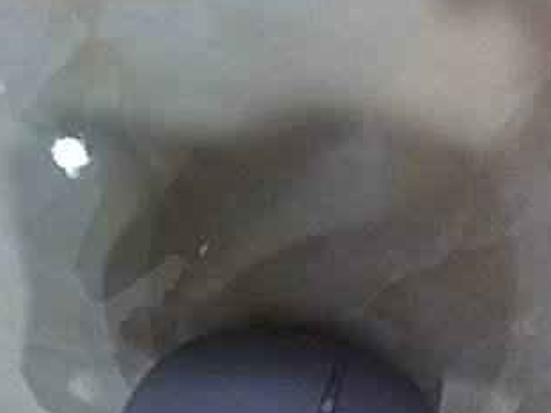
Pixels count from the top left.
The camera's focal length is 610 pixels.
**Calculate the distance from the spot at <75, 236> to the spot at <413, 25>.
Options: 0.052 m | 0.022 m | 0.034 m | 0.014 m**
0.052 m

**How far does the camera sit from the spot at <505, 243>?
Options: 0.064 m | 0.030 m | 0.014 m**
0.064 m

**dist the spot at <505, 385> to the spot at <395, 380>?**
0.019 m.

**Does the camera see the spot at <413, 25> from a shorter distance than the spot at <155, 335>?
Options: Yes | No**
Yes

